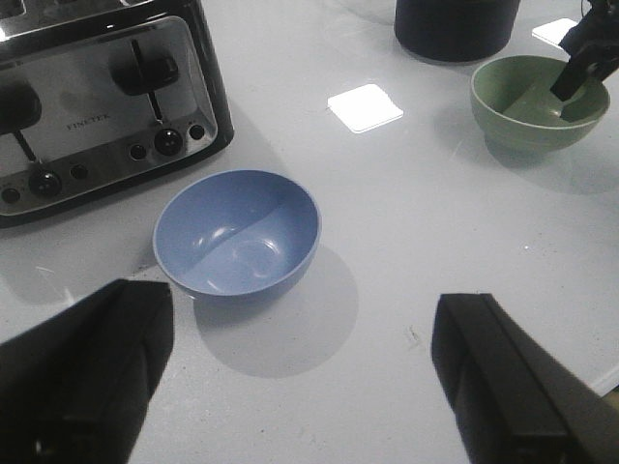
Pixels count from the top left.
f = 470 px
Straight-line distance, pixel (x=560, y=223) to pixel (x=476, y=61)? In metres, please. Digits only.
=> 0.294
Determine whether pixel (x=379, y=147) or pixel (x=476, y=61) is closer to the camera.
=> pixel (x=379, y=147)
Who's closer to the camera, pixel (x=570, y=150) or pixel (x=46, y=348)?
=> pixel (x=46, y=348)
Range to pixel (x=543, y=399)? In metres, please. Digits only.
=> 0.075
Give me the depth of pixel (x=560, y=223). In metres, please. Digits only.
=> 0.442
Under 0.2 metres from the camera, pixel (x=276, y=194)? Reply YES or NO.
=> NO
Distance of pixel (x=379, y=147) relative to pixel (x=276, y=194)? In metres, please. Digits only.
=> 0.157
